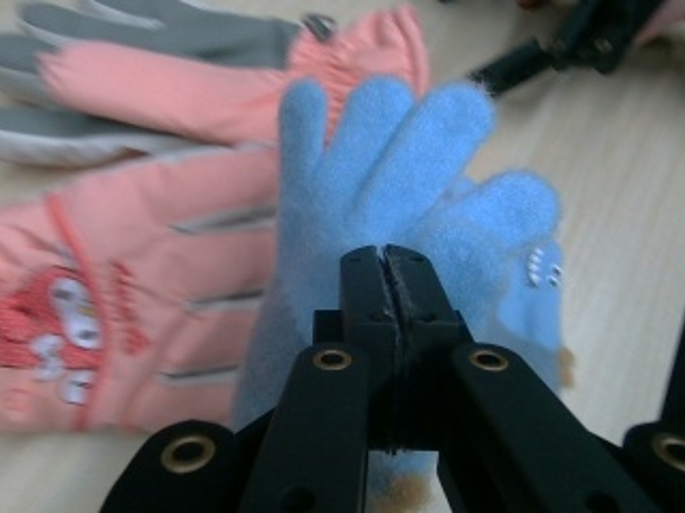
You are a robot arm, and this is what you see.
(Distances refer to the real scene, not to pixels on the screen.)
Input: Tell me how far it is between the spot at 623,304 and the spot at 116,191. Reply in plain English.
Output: Just about 239 mm.
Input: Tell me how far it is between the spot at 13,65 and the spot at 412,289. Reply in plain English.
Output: Just about 222 mm.
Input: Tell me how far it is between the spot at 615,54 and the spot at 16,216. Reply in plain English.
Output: Just about 279 mm.
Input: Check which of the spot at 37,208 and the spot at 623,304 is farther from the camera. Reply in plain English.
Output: The spot at 623,304 is farther.
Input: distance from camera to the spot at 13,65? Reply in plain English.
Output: Roughly 208 mm from the viewpoint.
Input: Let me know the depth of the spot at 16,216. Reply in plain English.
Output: 160 mm or so.
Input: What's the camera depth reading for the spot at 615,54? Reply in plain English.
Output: The camera is 235 mm from the spot at 615,54.
